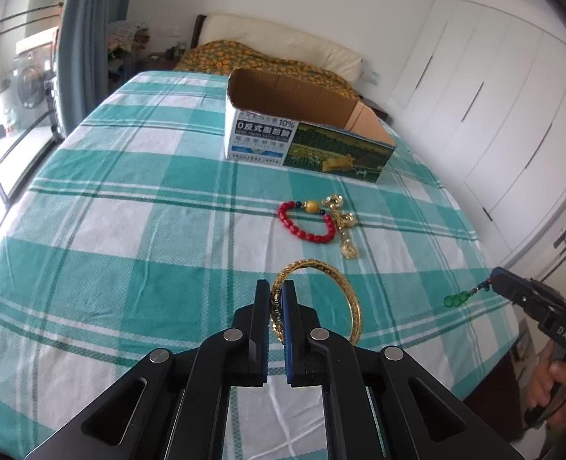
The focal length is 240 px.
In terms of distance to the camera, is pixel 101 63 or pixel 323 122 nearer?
pixel 323 122

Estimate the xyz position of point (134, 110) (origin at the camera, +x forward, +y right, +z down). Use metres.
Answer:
(0.350, -0.281, -0.228)

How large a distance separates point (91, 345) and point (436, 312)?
378mm

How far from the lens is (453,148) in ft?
5.617

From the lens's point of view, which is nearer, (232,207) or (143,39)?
(232,207)

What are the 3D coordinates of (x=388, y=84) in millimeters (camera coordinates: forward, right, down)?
(2342, 1325, -1779)

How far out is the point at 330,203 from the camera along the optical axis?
1.059 ft

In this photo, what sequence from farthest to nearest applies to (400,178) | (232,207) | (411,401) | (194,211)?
(400,178) > (232,207) > (194,211) > (411,401)

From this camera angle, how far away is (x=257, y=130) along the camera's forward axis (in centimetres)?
29.7

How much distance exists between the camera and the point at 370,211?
0.351 metres

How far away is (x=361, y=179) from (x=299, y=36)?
2.178 meters

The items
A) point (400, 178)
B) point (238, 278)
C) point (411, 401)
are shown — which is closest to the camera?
point (411, 401)

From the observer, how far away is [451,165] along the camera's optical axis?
1755mm

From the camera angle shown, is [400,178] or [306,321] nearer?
[306,321]

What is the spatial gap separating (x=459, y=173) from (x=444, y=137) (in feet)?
1.316

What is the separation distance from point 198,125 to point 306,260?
338mm

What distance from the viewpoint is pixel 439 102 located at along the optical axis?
5.829 ft

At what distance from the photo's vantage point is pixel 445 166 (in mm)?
1824

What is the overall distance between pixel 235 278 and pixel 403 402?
0.182 metres

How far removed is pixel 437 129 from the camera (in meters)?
1.866

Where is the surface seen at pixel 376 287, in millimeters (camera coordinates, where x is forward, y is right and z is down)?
(256, 108, 66)

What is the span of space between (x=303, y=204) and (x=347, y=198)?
0.297ft

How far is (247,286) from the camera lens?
0.209 metres
